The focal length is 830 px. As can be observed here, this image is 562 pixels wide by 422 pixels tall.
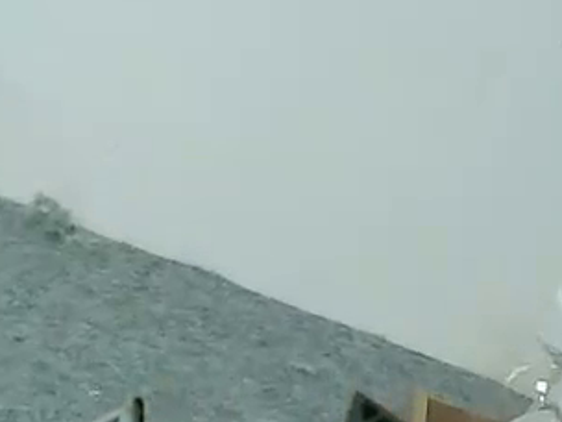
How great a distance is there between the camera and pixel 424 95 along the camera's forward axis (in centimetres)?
51.2

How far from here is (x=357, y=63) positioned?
51.3 cm

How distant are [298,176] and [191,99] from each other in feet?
0.280

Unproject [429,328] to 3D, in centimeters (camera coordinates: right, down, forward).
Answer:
(10.2, 8.0, 57.1)

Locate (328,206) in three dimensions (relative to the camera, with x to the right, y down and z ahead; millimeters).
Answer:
(31, -3, 553)

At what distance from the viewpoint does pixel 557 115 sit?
1.641 ft

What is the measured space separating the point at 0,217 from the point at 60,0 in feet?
0.462

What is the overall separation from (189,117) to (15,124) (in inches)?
4.93

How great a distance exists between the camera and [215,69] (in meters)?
0.531

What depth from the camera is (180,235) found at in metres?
0.579

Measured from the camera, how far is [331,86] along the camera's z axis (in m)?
0.521

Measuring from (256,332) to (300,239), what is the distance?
0.096m

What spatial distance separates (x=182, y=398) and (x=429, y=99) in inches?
9.23

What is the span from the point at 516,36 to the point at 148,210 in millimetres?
259

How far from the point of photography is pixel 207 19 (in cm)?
52.0

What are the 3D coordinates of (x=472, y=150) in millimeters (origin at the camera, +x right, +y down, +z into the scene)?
(116, -36, 519)

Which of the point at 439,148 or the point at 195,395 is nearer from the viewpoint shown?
the point at 195,395

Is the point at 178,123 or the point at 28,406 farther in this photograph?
the point at 178,123

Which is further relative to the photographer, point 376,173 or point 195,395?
point 376,173

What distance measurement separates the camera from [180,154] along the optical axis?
55.9cm

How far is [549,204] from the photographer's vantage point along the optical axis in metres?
0.523
